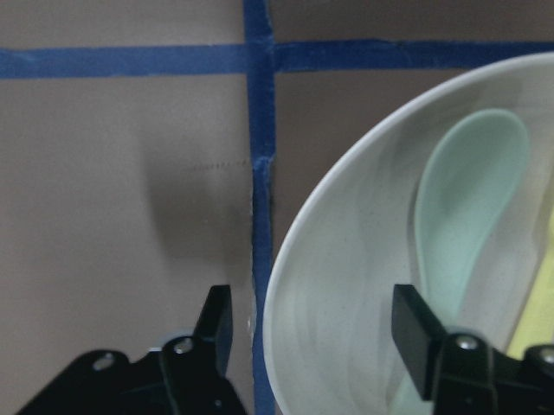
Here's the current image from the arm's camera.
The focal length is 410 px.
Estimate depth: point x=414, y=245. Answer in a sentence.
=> I'd estimate 170 mm.
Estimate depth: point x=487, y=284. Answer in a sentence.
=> I'd estimate 182 mm.
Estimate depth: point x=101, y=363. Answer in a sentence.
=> I'd estimate 98 mm.
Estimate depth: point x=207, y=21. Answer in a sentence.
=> I'd estimate 139 mm.
